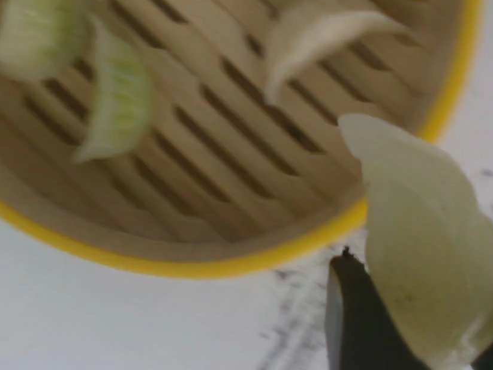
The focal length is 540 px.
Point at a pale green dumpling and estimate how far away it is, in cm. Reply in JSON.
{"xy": [40, 40], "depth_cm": 21.2}
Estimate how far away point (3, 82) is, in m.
0.236
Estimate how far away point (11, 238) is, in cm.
26.7
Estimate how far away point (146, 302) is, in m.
0.260
